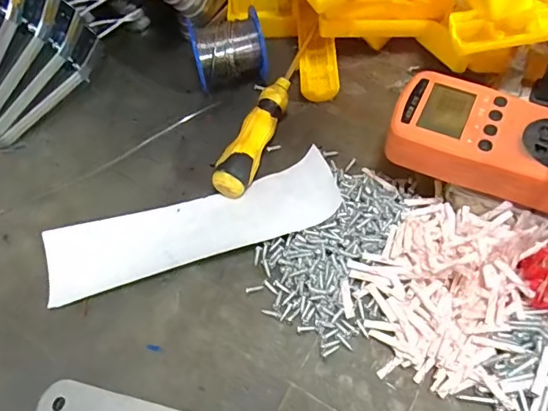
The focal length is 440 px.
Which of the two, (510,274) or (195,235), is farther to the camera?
(195,235)

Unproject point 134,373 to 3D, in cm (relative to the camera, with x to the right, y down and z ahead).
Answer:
(-8.9, 10.8, 28.4)

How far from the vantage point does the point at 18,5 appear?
351 mm

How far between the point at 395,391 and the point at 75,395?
19.4cm

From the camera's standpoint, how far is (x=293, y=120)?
1.297 feet

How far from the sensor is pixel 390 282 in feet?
0.975

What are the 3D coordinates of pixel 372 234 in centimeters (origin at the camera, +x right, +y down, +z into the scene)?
(6.9, 2.0, 31.3)

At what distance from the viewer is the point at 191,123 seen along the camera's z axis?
0.395 meters

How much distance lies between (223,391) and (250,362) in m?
0.024

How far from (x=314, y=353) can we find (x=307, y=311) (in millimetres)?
27

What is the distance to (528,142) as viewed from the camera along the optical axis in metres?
0.277

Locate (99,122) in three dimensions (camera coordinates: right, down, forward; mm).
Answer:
(-159, -75, 405)

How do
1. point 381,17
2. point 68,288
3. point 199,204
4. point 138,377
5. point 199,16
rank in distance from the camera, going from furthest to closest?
1. point 199,16
2. point 381,17
3. point 199,204
4. point 68,288
5. point 138,377

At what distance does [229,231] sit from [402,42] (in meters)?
0.262

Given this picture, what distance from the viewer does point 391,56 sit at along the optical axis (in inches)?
16.95

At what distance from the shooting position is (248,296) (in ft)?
1.013

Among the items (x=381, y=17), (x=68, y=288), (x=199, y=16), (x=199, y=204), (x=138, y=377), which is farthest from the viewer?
(x=199, y=16)

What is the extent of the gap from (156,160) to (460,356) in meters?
0.271

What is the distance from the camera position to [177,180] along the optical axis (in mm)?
370

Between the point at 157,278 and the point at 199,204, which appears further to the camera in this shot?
the point at 199,204

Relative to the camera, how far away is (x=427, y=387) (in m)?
0.268

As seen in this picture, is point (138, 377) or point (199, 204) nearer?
point (138, 377)

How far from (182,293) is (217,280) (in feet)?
0.086
